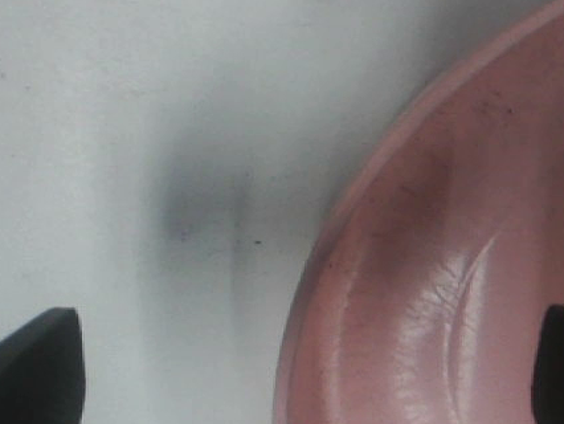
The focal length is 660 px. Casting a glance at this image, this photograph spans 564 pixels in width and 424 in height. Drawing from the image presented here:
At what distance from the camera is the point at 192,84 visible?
153 millimetres

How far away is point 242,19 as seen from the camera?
0.492 feet

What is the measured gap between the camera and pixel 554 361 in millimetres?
111

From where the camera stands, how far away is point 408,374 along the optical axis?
0.557 feet

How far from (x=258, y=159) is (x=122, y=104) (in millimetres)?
34

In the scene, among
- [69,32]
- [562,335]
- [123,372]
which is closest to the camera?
[562,335]

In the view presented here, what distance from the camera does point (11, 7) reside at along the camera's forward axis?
149 millimetres

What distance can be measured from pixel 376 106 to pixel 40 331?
89 mm

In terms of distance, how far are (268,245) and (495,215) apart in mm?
56

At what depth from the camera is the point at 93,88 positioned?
0.153 metres

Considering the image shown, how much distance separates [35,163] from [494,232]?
0.365 ft

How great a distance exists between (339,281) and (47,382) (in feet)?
0.247

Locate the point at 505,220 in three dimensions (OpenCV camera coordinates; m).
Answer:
(0.055, 0.002, 0.160)

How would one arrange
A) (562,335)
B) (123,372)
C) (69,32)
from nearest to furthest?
(562,335) → (69,32) → (123,372)

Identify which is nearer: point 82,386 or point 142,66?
point 82,386

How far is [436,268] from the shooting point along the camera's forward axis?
6.41 inches

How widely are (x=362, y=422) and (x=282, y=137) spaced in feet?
0.248

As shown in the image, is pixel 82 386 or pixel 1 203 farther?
pixel 1 203

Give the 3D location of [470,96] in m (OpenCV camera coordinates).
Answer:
(0.043, -0.027, 0.149)

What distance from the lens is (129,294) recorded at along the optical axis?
166mm

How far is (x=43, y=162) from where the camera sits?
0.517 ft

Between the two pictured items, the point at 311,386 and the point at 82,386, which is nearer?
the point at 82,386

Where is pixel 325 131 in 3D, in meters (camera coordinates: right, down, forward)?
(0.010, -0.019, 0.157)
